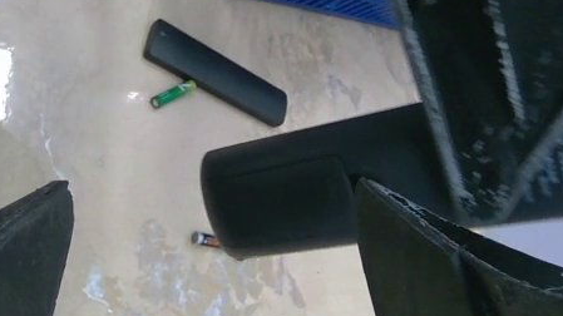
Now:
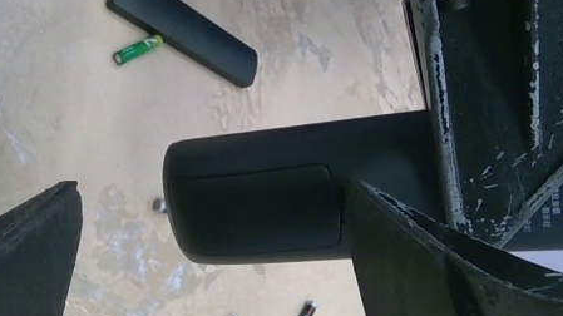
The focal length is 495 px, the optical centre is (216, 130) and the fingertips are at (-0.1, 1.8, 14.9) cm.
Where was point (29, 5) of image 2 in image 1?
[75, 58]
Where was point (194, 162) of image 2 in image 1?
[226, 165]
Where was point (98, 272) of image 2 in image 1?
[140, 301]
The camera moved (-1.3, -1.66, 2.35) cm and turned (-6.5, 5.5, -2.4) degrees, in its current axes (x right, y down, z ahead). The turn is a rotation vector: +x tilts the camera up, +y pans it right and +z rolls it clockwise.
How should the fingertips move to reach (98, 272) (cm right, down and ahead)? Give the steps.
Match in image 1: (140, 301)
Lens distortion: small
Corrected for the turn = (140, 301) rotated by (6.5, -5.5, 2.4) degrees = (88, 239)
Parallax in y = 239 − 272 = -33 px
Pixels from centre = 239 − 130 = 109 px
Depth = (focal length × move down − pixels from centre × move ahead) ÷ parallax = (495 × (-1.66) − 109 × 2.35) ÷ (-33) = (-821.7 − 256.15) ÷ (-33) = -1077.85 ÷ (-33) = 32.7 cm
Right of the camera = (x − centre x) × depth ÷ focal length = (98 − 216) × 32.7 ÷ 495 = -7.8 cm
Down from the camera = (y − centre y) × depth ÷ focal length = (272 − 130) × 32.7 ÷ 495 = 9.4 cm
From the fingertips = (right, down, depth) − fingertips = (-7.8, 9.4, 32.7) − (-0.1, 1.8, 14.9) = (-7.7, 7.6, 17.8) cm
Between the fingers? no
